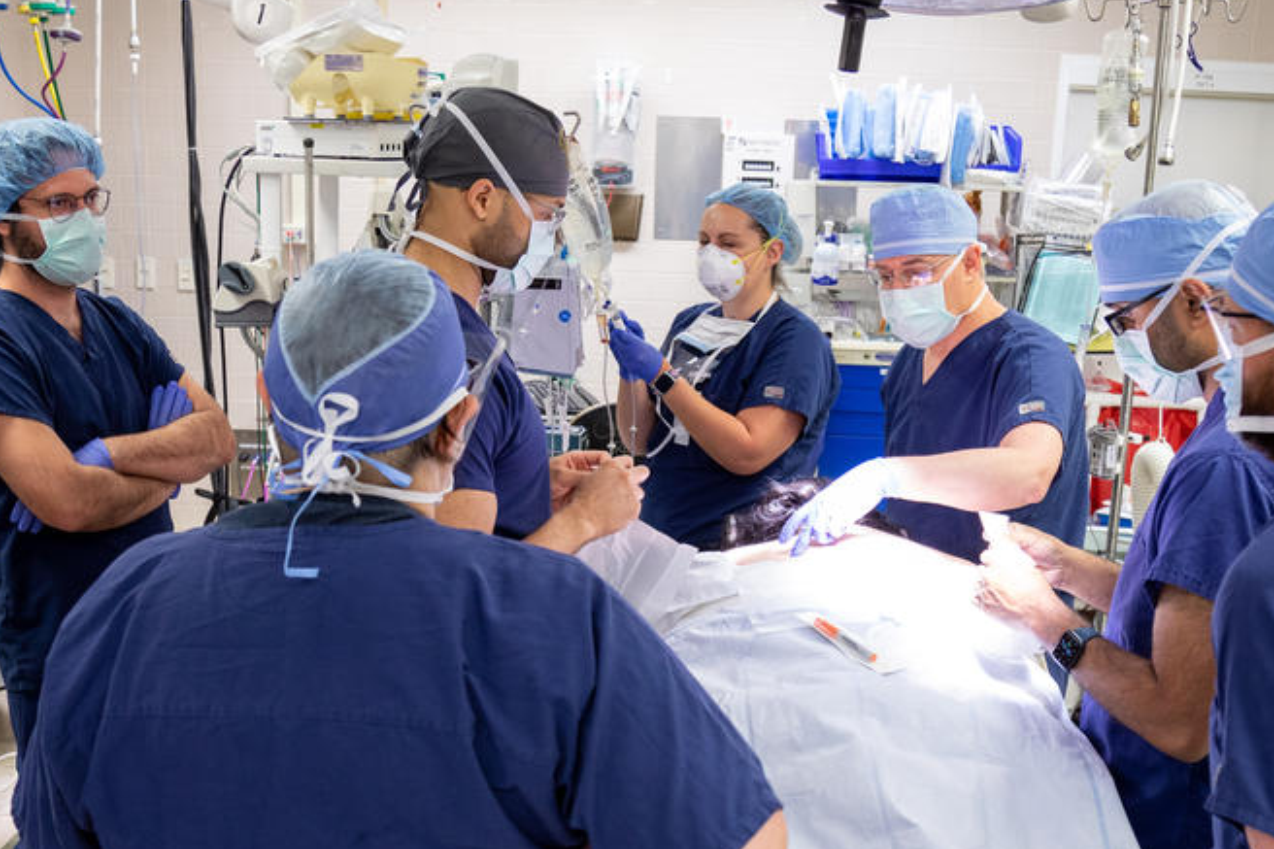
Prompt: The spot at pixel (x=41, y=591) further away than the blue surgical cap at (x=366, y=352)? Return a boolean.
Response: true

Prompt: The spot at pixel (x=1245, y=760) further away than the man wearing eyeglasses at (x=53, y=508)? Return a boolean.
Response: false

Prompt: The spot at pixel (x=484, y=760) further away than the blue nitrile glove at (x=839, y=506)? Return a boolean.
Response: false

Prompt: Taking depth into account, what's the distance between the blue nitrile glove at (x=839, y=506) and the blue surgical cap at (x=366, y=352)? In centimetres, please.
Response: around 138.0 centimetres

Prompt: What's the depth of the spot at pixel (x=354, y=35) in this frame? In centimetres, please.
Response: around 312.5 centimetres

